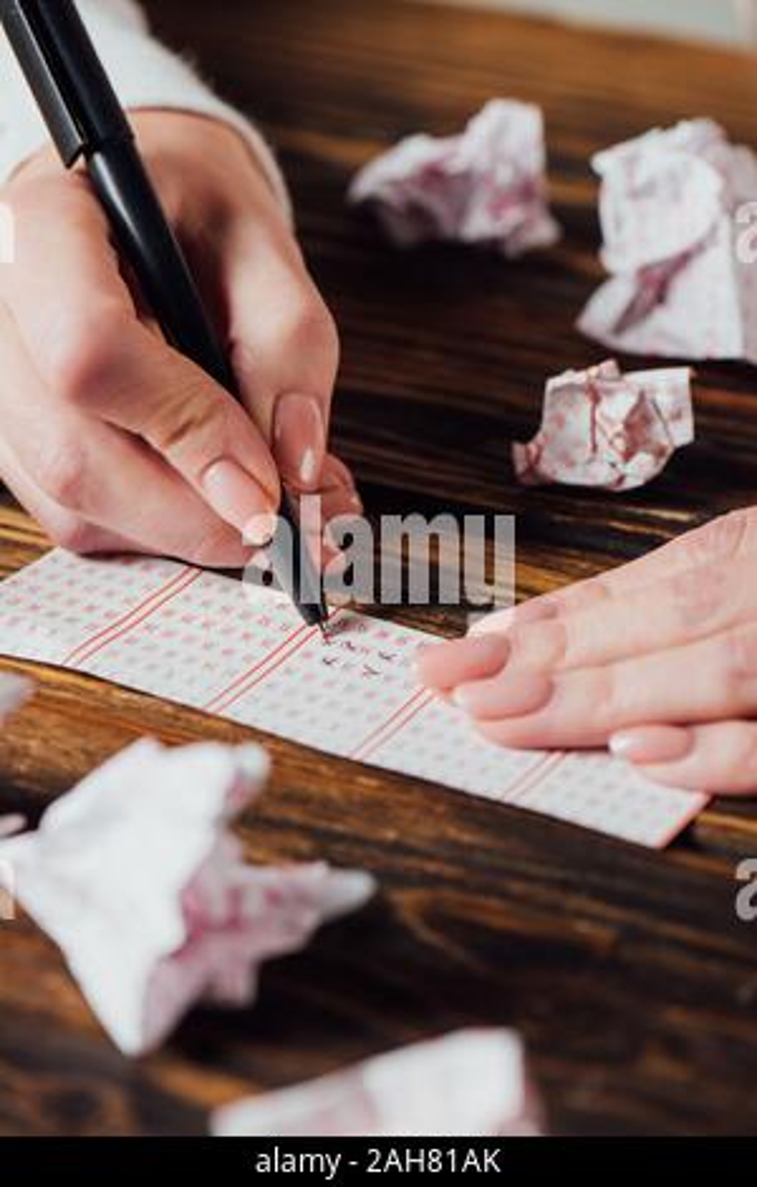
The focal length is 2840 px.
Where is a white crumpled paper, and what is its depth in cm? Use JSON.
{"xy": [404, 1094], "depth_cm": 49.5}
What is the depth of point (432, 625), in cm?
63.3
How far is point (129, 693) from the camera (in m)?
0.604
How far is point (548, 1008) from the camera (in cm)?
51.4
